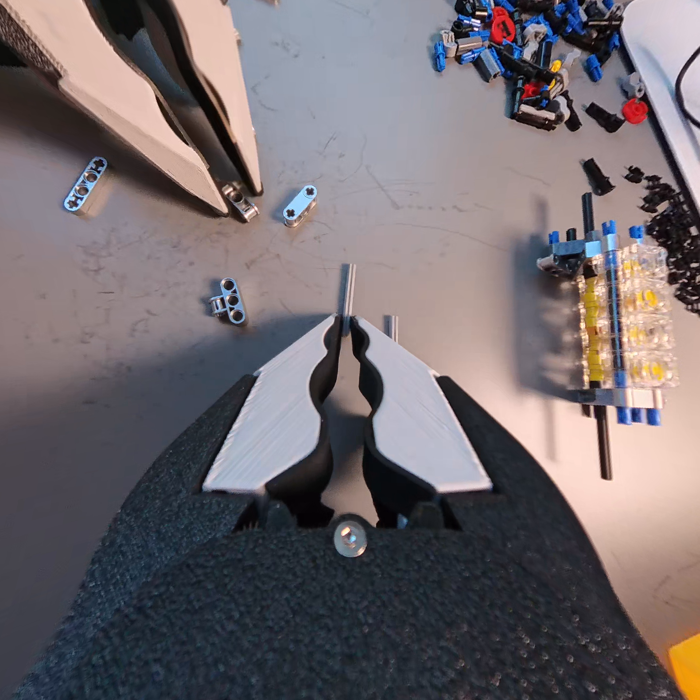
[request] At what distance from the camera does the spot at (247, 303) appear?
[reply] The camera is 0.150 m from the spot at (247, 303).
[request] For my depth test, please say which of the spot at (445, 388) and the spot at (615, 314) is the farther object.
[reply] The spot at (615, 314) sits farther back.
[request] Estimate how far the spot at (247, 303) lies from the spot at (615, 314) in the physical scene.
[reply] Around 0.176 m.
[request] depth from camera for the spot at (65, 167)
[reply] The spot at (65, 167) sits about 0.147 m away.
